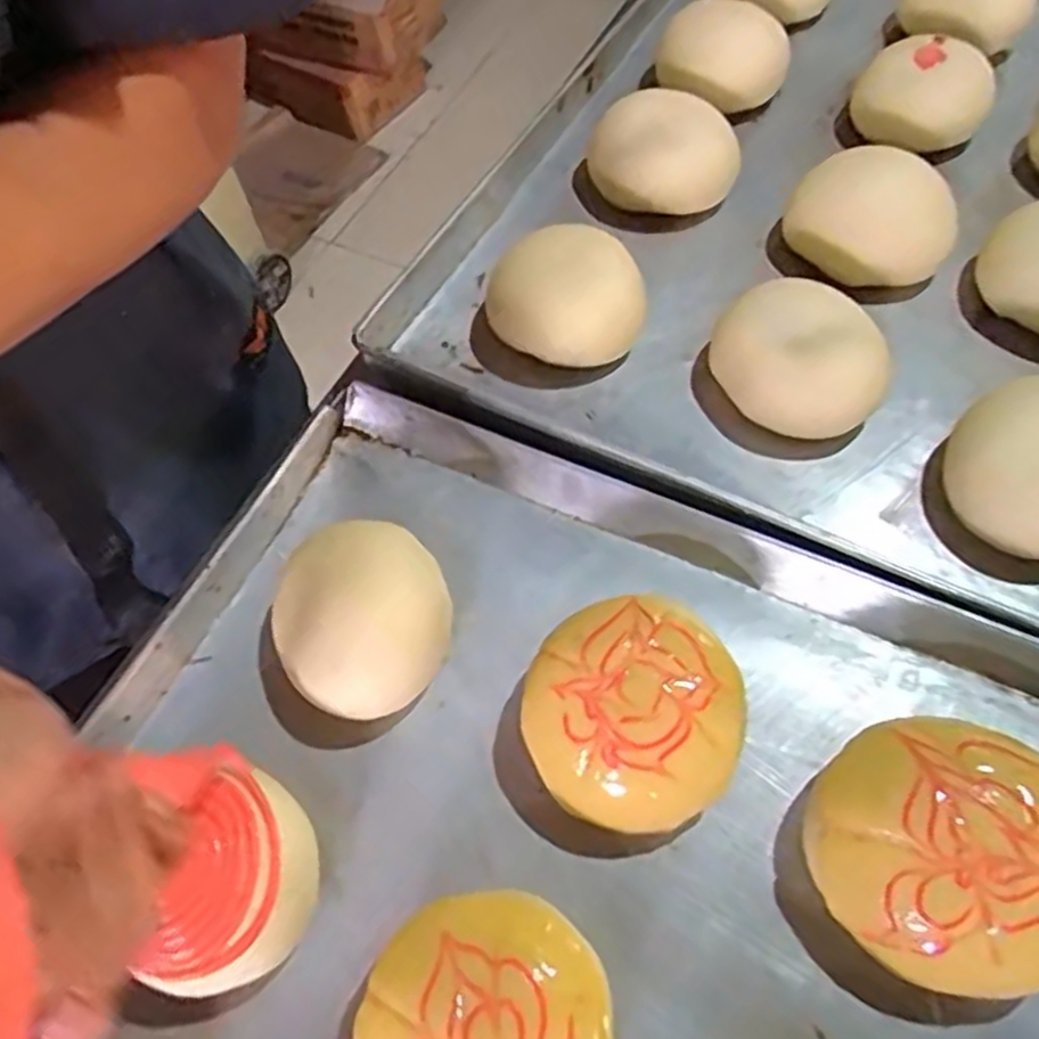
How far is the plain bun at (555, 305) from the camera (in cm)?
48.6
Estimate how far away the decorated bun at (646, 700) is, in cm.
35.4
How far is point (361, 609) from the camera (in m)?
0.36
